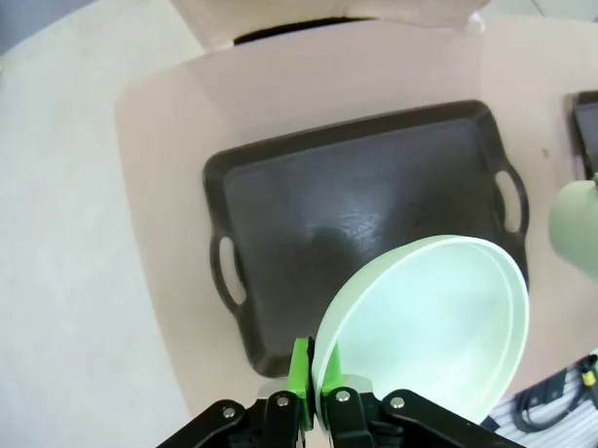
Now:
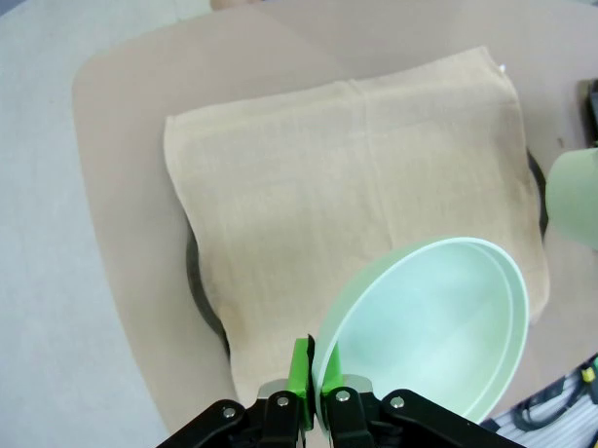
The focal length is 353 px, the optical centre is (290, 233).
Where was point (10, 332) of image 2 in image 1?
[40, 335]
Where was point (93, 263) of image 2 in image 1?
[122, 272]
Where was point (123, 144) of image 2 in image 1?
[154, 164]
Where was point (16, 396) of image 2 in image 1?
[42, 396]
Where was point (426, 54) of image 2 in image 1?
[410, 81]
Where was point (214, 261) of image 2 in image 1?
[228, 260]
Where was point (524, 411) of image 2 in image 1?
[524, 412]
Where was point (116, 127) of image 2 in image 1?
[149, 150]
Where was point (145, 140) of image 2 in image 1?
[173, 161]
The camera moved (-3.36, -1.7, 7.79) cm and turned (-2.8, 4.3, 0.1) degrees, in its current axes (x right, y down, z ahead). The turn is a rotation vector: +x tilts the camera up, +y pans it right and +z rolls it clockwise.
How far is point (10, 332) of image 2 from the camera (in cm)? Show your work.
Match in image 1: (40, 335)
Lens distortion: too large to triangulate
Estimated depth ≈ 103.4 cm
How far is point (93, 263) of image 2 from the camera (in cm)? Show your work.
Match in image 1: (122, 272)
Lens distortion: too large to triangulate
Estimated depth ≈ 109.3 cm
